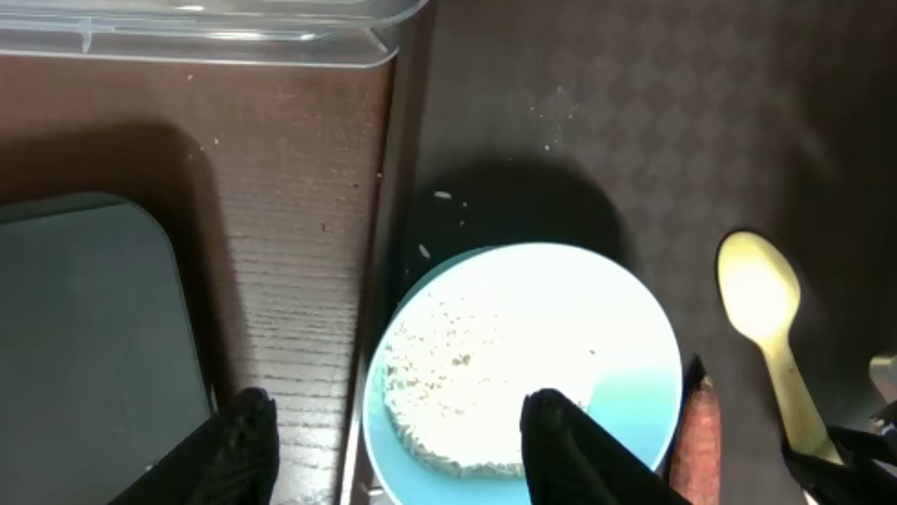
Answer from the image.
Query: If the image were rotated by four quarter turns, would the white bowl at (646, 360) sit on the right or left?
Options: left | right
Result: right
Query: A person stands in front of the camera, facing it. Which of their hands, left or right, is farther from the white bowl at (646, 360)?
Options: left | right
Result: right
